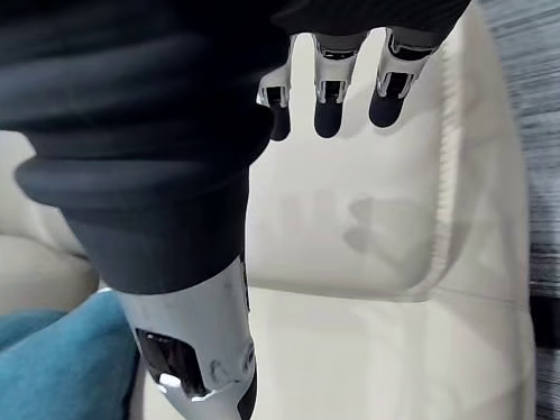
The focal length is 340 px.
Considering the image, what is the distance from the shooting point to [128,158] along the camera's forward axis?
52 millimetres

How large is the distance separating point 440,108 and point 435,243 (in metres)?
0.10

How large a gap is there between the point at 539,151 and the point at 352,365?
499mm

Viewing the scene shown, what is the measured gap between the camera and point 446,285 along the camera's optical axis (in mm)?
256

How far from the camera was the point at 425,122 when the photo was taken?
0.23 meters

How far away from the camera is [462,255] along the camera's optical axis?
25.5 cm

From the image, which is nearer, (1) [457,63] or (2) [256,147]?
(2) [256,147]

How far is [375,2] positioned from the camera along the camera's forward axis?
70 mm

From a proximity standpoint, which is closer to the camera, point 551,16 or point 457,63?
point 457,63

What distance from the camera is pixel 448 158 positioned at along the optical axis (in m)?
0.24

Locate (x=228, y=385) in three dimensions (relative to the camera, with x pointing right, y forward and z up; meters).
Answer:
(-0.012, 0.083, -0.042)

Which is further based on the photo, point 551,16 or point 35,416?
point 551,16

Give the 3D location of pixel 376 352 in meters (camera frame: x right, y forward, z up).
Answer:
(0.075, 0.266, -0.110)

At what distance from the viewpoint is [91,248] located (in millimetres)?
62

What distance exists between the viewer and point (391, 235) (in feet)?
0.78

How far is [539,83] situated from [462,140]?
47.0cm

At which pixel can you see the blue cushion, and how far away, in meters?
[18,380], 0.317 meters

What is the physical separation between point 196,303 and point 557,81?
710mm
